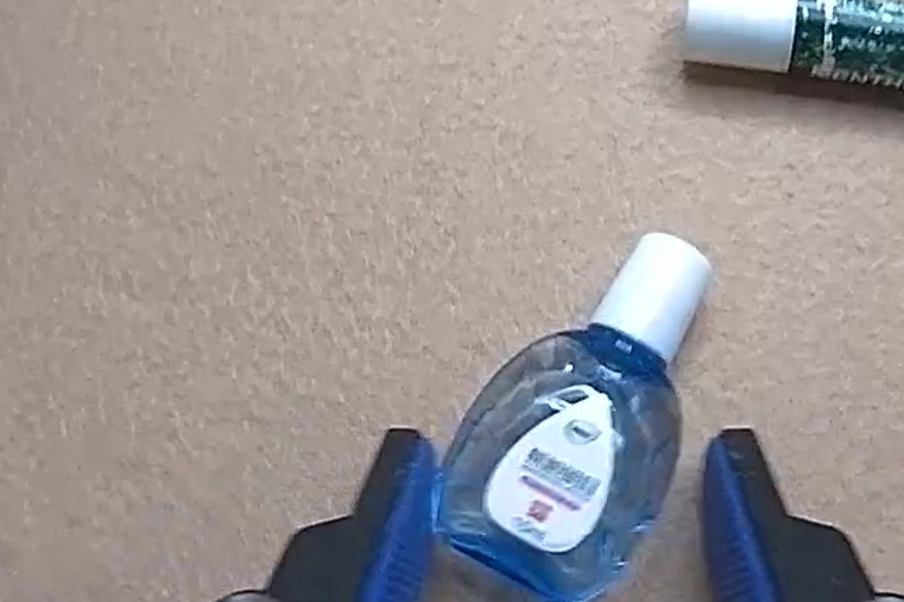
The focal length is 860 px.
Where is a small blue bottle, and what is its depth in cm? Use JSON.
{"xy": [565, 448], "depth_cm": 11.5}
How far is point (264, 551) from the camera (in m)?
0.129
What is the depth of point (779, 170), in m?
0.144
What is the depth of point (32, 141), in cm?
16.2
